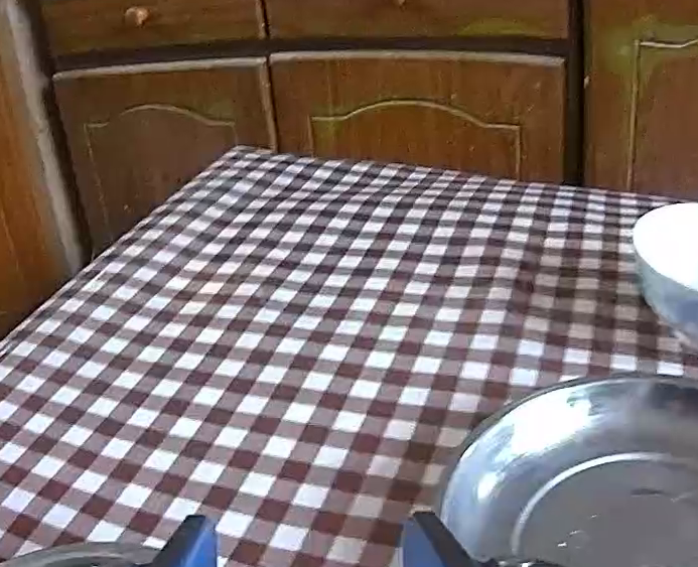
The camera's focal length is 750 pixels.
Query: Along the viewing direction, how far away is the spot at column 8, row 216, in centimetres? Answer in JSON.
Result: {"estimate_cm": 111.2}
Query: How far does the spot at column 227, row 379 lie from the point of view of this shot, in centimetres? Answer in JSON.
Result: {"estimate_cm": 47.3}
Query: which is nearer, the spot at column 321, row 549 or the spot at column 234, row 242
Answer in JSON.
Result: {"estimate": "spot at column 321, row 549"}
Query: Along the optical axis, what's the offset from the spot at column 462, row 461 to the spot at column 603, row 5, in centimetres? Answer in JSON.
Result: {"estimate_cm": 37.4}
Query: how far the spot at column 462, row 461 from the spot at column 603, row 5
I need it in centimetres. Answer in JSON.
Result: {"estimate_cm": 57.7}
